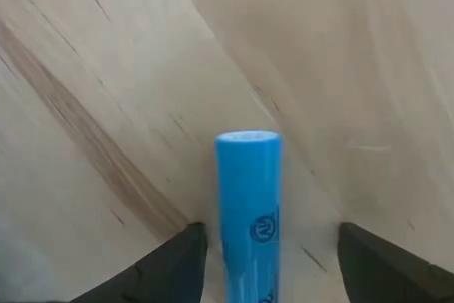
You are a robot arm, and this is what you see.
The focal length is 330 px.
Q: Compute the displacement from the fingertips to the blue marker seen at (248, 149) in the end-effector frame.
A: Roughly 9 millimetres to the left, 35 millimetres up and 17 millimetres back.
